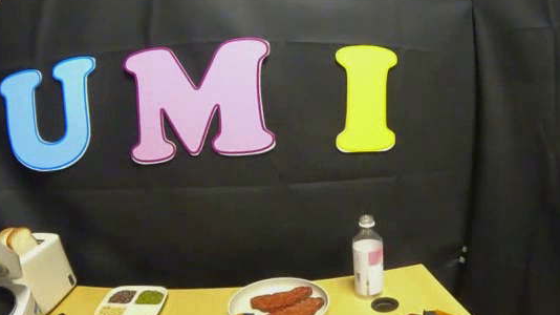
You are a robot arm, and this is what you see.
<question>What distance separates the spot at pixel column 120, row 208 from the spot at pixel column 176, row 50? I need it in cm.</question>
<answer>Approximately 45.7 cm</answer>
<question>What distance separates the spot at pixel column 558, row 284 from the spot at pixel column 542, row 141? I need it in cm.</question>
<answer>Approximately 42.7 cm</answer>
<question>What distance separates the spot at pixel column 190, row 5 from the spot at pixel column 380, row 193? I need it in cm.</question>
<answer>Approximately 75.1 cm</answer>
<question>Quick one: depth of the spot at pixel column 176, row 50? I need it in cm.</question>
<answer>Approximately 75.6 cm</answer>
<question>In this picture, how far from the camera is the spot at pixel column 558, row 284? I need it in cm.</question>
<answer>Approximately 56.0 cm</answer>
<question>Depth check: which is nearer the camera, the spot at pixel column 190, row 5 or the spot at pixel column 380, row 193?</question>
<answer>The spot at pixel column 190, row 5</answer>
